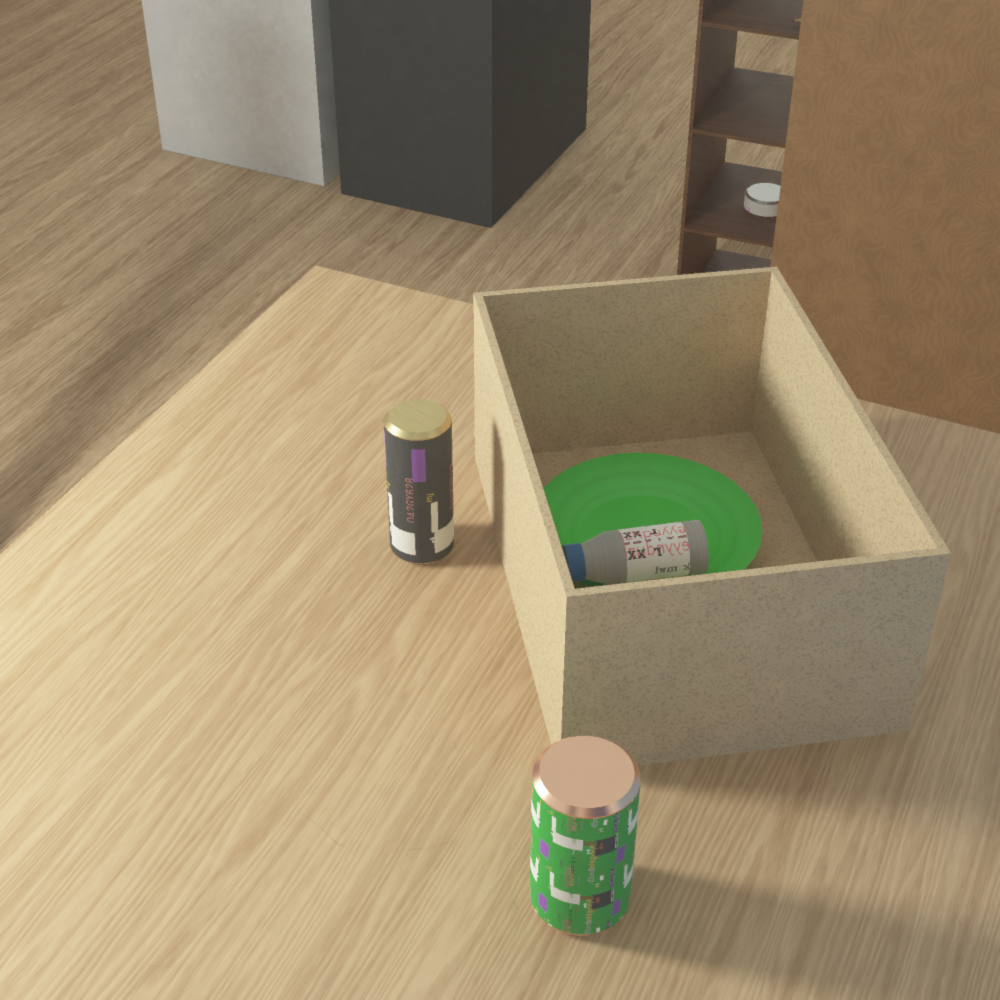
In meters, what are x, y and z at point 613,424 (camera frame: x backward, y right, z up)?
(-1.414, 0.101, 0.067)

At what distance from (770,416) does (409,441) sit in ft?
1.140

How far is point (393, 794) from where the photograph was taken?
1.112m

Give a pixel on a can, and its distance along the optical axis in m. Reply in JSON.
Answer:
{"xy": [583, 834], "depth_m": 0.954}

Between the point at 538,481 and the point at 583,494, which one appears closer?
the point at 538,481

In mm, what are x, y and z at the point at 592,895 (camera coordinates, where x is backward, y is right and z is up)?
(-991, 58, -246)

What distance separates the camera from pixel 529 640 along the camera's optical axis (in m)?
1.203

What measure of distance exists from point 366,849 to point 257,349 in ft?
2.075

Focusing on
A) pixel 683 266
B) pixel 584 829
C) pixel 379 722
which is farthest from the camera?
pixel 683 266

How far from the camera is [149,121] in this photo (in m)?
3.894

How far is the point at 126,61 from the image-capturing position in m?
4.176

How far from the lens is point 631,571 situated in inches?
48.71

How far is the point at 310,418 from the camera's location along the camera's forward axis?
1.465 metres

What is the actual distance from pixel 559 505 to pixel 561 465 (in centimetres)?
7.4

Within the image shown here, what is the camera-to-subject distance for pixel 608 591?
3.361ft

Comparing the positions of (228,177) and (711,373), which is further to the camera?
(228,177)

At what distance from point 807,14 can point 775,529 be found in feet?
4.311

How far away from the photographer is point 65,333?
314.2cm
